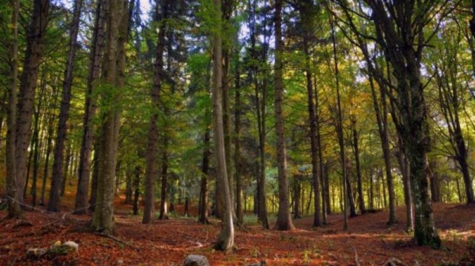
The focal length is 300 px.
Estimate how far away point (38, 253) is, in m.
5.06
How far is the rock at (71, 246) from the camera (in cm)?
525.6
